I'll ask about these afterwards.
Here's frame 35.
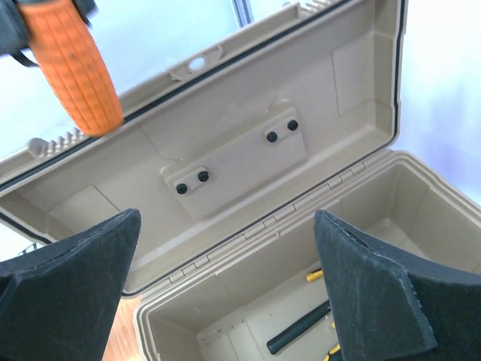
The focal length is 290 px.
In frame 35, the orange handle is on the left.
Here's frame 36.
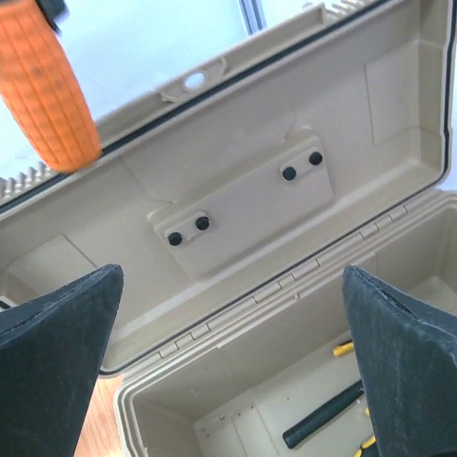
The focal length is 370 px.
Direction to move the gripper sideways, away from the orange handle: right.
